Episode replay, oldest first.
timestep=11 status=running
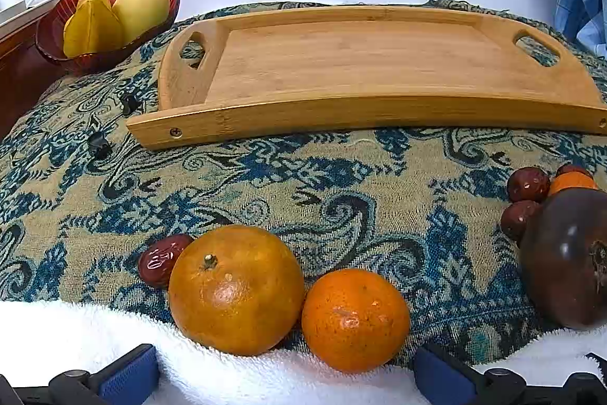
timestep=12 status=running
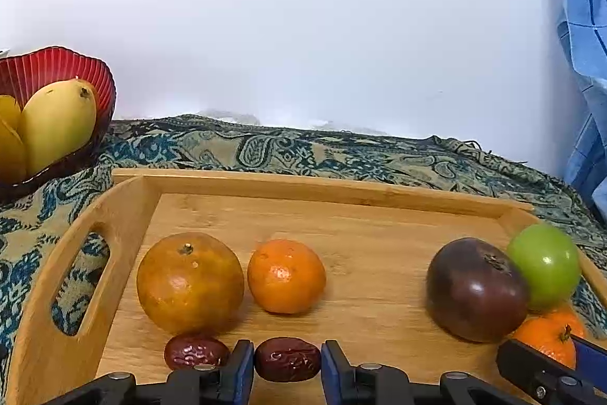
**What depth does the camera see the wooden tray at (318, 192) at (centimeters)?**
30.6 centimeters, roughly.

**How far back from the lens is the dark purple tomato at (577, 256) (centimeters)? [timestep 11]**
Estimated at 12.8 centimeters.

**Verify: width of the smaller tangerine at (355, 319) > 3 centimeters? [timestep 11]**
Yes

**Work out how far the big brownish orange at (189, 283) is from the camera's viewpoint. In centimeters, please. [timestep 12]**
17.1 centimeters or so.

